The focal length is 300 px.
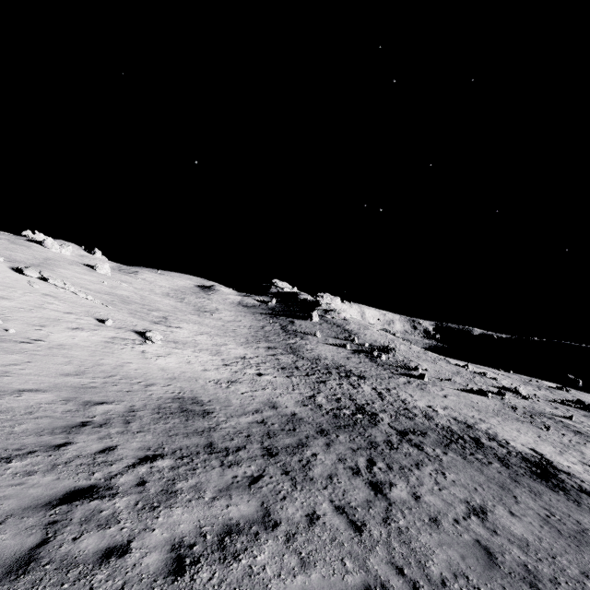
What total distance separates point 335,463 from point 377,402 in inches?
572

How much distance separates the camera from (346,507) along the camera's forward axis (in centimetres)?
777

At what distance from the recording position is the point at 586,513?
34.5 ft

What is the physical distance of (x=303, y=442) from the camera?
1243cm

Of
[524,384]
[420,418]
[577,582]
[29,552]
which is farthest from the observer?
[524,384]

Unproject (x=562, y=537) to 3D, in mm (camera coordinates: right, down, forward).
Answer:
(7575, 6871, 8344)

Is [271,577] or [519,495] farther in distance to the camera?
[519,495]

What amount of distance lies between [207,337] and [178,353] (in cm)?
1335

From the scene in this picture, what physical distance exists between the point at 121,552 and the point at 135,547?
0.24 m

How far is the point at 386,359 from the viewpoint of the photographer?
5447 cm

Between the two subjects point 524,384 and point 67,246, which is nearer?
point 524,384

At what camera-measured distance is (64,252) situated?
67812 millimetres

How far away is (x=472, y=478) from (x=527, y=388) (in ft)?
202

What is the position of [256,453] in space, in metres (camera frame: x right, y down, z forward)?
(-1.33, 5.51, 10.28)

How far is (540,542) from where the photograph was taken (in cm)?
784

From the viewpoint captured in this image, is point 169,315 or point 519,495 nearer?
point 519,495

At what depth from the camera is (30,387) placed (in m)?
11.0

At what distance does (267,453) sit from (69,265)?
5822 centimetres

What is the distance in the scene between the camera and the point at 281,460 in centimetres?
1008

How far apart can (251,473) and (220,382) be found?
12038mm

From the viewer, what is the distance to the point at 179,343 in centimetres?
2772

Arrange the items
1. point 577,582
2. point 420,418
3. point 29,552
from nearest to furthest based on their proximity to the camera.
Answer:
point 29,552, point 577,582, point 420,418

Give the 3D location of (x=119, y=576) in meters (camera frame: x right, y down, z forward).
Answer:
(-2.59, 4.15, 4.35)
